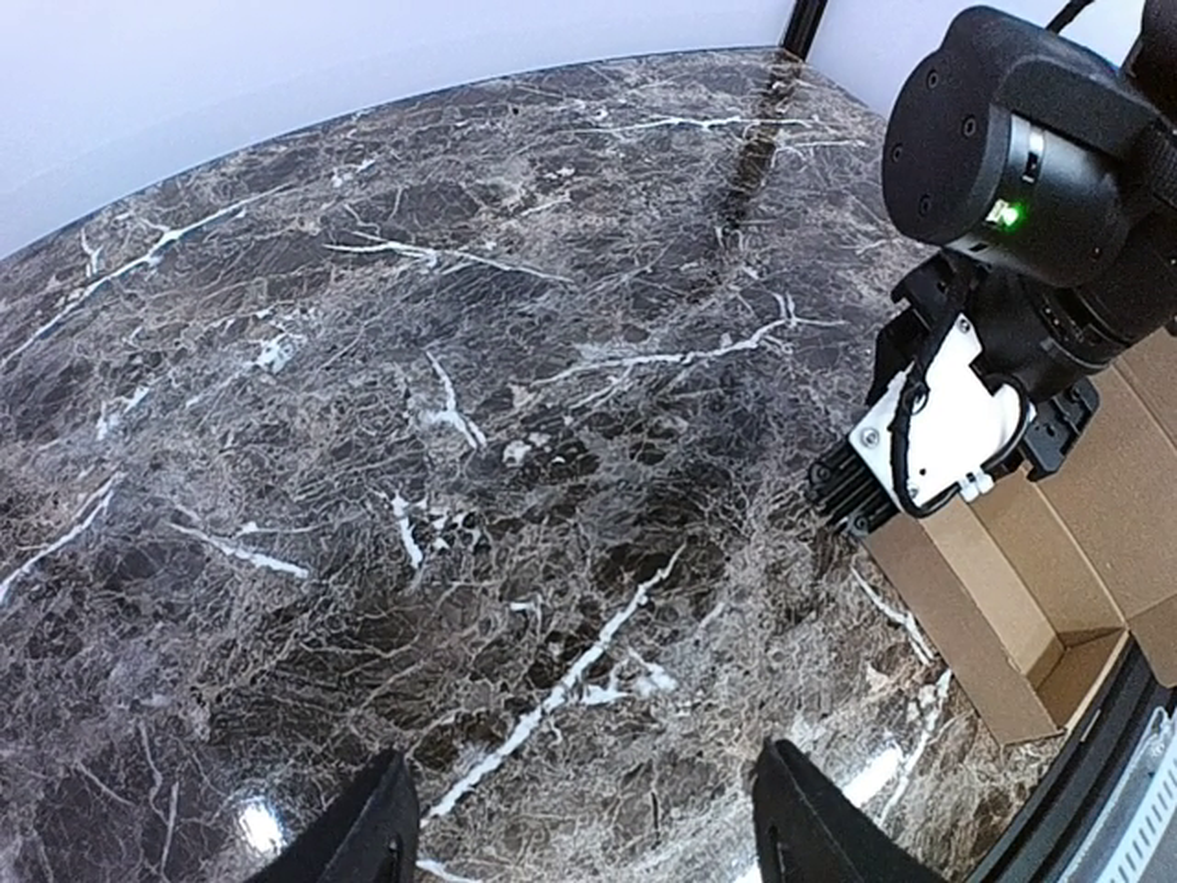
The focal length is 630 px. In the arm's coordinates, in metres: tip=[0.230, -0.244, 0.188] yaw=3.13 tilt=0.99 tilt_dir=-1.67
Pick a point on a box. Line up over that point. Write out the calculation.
Box: at (1032, 584)
Going straight down, the gripper lands at: (527, 792)
Gap right in the image: about 0.307 m
Gap up in the image: about 0.091 m
Image right, in the arm's axes = (cos(yaw), sin(yaw)) = (cos(3.13), sin(3.13)) = (-1.000, 0.012)
Image up, in the arm's axes = (-sin(yaw), cos(yaw)) = (-0.012, -1.000)
Move = gap right * image right + gap up * image up = 0.307 * (-1.000, 0.012) + 0.091 * (-0.012, -1.000) = (-0.308, -0.087) m
Target = tip + move = (0.230, -0.244) + (-0.308, -0.087) = (-0.078, -0.331) m
Length of the move = sqrt((-0.308)^2 + (-0.087)^2) = 0.320 m
Already lined up (within 0.02 m)? 0.320 >= 0.02, so no
